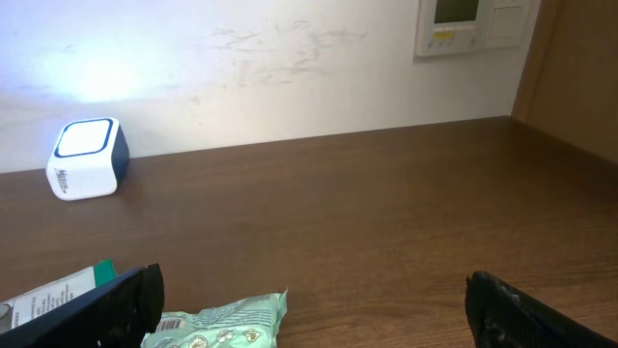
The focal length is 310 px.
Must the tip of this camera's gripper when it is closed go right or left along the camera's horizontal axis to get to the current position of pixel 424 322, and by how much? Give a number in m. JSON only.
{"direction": "right", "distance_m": 0.102}

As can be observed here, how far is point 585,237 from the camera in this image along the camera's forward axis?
34.8 cm

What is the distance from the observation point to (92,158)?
18.17 inches

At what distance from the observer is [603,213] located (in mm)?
383

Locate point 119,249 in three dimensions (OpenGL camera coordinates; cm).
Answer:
(-22.3, -9.2, -37.0)

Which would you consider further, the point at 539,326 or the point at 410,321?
the point at 410,321

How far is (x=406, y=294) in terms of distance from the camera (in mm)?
294

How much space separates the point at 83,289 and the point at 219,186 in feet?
0.74

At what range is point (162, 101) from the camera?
0.56 m

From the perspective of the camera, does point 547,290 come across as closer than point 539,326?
No

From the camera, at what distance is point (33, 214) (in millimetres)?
448

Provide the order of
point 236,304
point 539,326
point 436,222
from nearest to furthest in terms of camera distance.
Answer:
point 539,326
point 236,304
point 436,222

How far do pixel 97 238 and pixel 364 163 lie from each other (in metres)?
0.40

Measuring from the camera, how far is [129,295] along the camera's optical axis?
80mm

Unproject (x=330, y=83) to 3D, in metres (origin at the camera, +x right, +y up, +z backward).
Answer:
(0.046, 0.168, -0.591)

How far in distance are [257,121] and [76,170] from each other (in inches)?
11.82

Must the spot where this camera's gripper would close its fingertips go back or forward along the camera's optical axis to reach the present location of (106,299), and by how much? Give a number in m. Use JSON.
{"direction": "back", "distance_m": 0.023}

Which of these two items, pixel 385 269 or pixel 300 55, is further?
pixel 300 55

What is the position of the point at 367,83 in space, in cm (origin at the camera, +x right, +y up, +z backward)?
(11.8, 17.1, -60.2)

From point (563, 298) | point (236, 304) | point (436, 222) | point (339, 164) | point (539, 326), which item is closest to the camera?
point (539, 326)

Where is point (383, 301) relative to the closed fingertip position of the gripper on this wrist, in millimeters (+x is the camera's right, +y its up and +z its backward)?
(72, -84, -194)

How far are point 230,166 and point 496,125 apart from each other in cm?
54.3

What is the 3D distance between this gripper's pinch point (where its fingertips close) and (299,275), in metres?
0.24

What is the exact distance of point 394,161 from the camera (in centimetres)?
52.6

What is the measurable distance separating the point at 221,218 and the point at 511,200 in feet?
1.27

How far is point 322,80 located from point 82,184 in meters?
0.43

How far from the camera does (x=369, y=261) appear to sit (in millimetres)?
332
